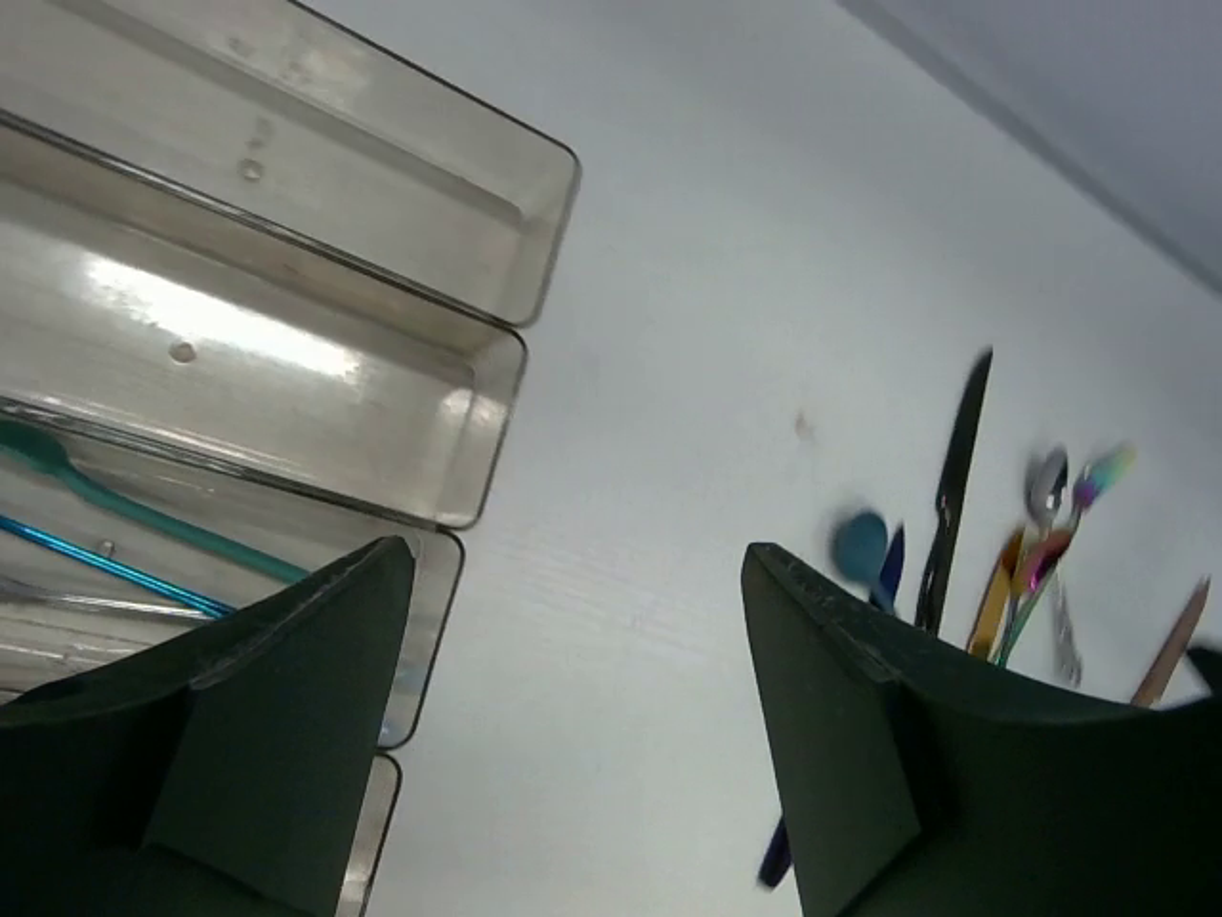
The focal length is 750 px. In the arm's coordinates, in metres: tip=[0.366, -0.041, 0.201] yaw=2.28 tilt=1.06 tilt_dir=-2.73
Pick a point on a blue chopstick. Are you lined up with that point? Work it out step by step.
Blue chopstick: pixel (44, 539)
Spot straight below the gripper: (388, 550)
Error right in the picture ≈ -0.119 m
Error up in the picture ≈ 0.004 m
Picture right, in the arm's axes = (cos(yaw), sin(yaw)) = (cos(2.28), sin(2.28)) = (-0.651, 0.759)
Picture up, in the arm's axes = (-sin(yaw), cos(yaw)) = (-0.759, -0.651)
Move = error right × picture right + error up × picture up = -0.119 × (-0.651, 0.759) + 0.004 × (-0.759, -0.651) = (0.074, -0.093) m
Target = tip + move = (0.366, -0.041) + (0.074, -0.093) = (0.440, -0.134) m
Distance to move = √(0.074² + (-0.093)²) = 0.119 m
Lined up (within 0.02 m)? 0.119 ≥ 0.02, so no
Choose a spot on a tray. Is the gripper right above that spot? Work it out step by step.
Tray: pixel (167, 323)
Spot straight below the gripper: (388, 550)
Error right in the picture ≈ -0.085 m
Error up in the picture ≈ 0.085 m
Picture right, in the arm's axes = (cos(yaw), sin(yaw)) = (cos(2.28), sin(2.28)) = (-0.651, 0.759)
Picture up, in the arm's axes = (-sin(yaw), cos(yaw)) = (-0.759, -0.651)
Move = error right × picture right + error up × picture up = -0.085 × (-0.651, 0.759) + 0.085 × (-0.759, -0.651) = (-0.009, -0.120) m
Target = tip + move = (0.366, -0.041) + (-0.009, -0.120) = (0.357, -0.161) m
Distance to move = √((-0.009)² + (-0.120)²) = 0.120 m
Lined up (within 0.02 m)? 0.120 ≥ 0.02, so no
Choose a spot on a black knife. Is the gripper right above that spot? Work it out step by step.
Black knife: pixel (951, 488)
Spot straight below the gripper: (388, 550)
Error right in the picture ≈ 0.333 m
Error up in the picture ≈ 0.037 m
Picture right, in the arm's axes = (cos(yaw), sin(yaw)) = (cos(2.28), sin(2.28)) = (-0.651, 0.759)
Picture up, in the arm's axes = (-sin(yaw), cos(yaw)) = (-0.759, -0.651)
Move = error right × picture right + error up × picture up = 0.333 × (-0.651, 0.759) + 0.037 × (-0.759, -0.651) = (-0.245, 0.229) m
Target = tip + move = (0.366, -0.041) + (-0.245, 0.229) = (0.121, 0.188) m
Distance to move = √((-0.245)² + 0.229²) = 0.335 m
Lined up (within 0.02 m)? 0.335 ≥ 0.02, so no
